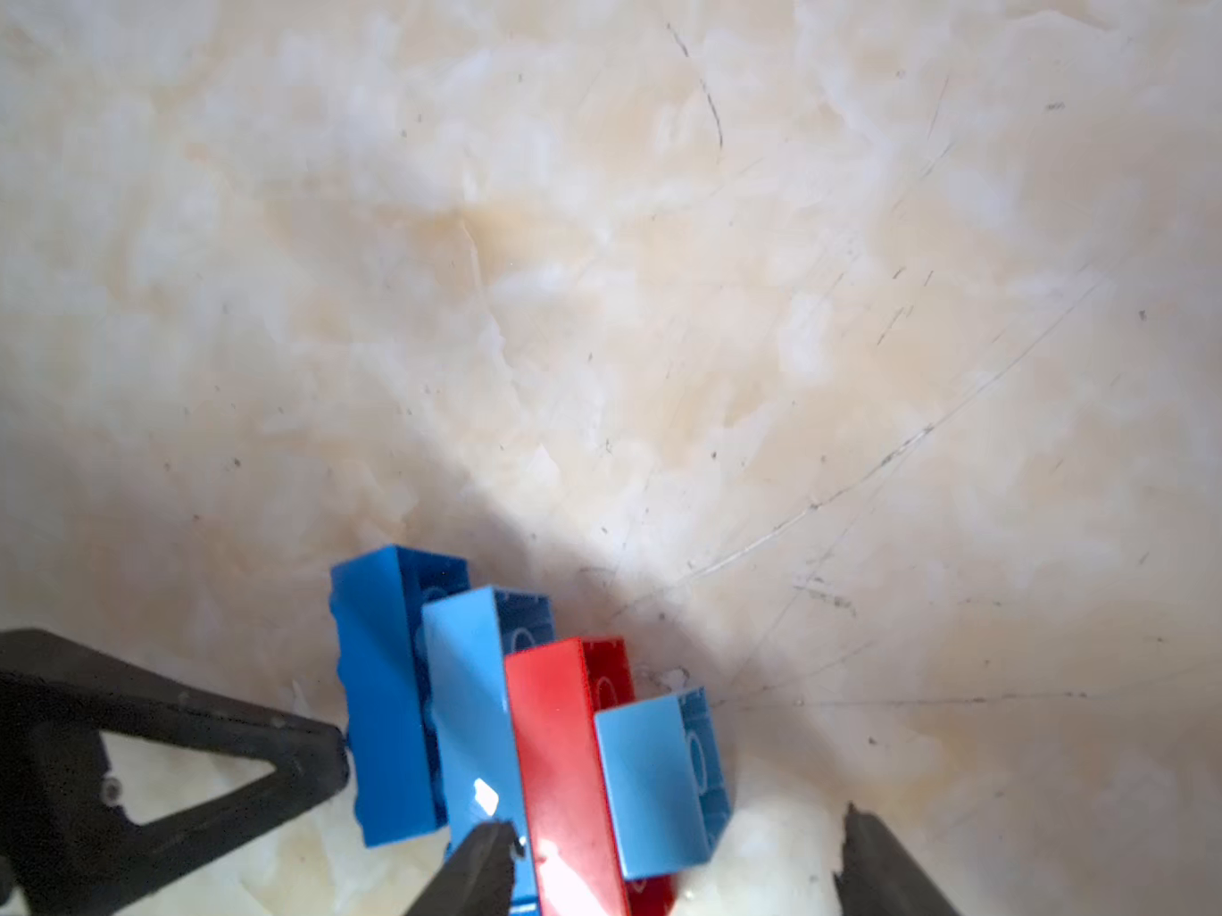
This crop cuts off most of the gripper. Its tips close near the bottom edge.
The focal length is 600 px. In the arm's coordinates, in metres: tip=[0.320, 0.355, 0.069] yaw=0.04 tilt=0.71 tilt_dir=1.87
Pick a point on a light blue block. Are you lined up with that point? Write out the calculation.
Light blue block: pixel (666, 786)
Where the gripper would land if lowered straight down: (702, 826)
Offset right in the image ≈ -0.008 m
Offset up in the image ≈ 0.007 m
Image right, in the arm's axes = (cos(yaw), sin(yaw)) = (cos(0.04), sin(0.04)) = (0.999, 0.040)
Image up, in the arm's axes = (-sin(yaw), cos(yaw)) = (-0.040, 0.999)
Move = offset right × image right + offset up × image up = -0.008 × (0.999, 0.040) + 0.007 × (-0.040, 0.999) = (-0.008, 0.007) m
New position = tip + move = (0.320, 0.355) + (-0.008, 0.007) = (0.312, 0.362) m
Distance to move = √((-0.008)² + 0.007²) = 0.011 m
Lined up (within 0.02 m)? 0.011 < 0.02, so yes
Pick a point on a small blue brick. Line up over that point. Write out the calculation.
Small blue brick: pixel (386, 586)
Where the gripper would land if lowered straight down: (702, 826)
Offset right in the image ≈ -0.078 m
Offset up in the image ≈ 0.047 m
Image right, in the arm's axes = (cos(yaw), sin(yaw)) = (cos(0.04), sin(0.04)) = (0.999, 0.040)
Image up, in the arm's axes = (-sin(yaw), cos(yaw)) = (-0.040, 0.999)
Move = offset right × image right + offset up × image up = -0.078 × (0.999, 0.040) + 0.047 × (-0.040, 0.999) = (-0.080, 0.044) m
New position = tip + move = (0.320, 0.355) + (-0.080, 0.044) = (0.240, 0.399) m
Distance to move = √((-0.080)² + 0.044²) = 0.091 m
Lined up already (within 0.02 m)? 0.091 ≥ 0.02, so no
